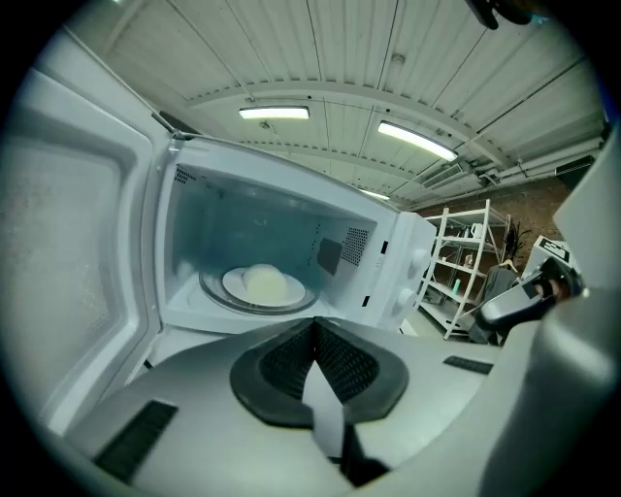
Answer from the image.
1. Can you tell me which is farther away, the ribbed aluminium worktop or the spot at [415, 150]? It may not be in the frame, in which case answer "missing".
missing
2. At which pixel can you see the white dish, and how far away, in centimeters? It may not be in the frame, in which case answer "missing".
[234, 281], 23.1 cm
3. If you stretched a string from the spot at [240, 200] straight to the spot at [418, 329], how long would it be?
Around 261.4 cm, point to point.
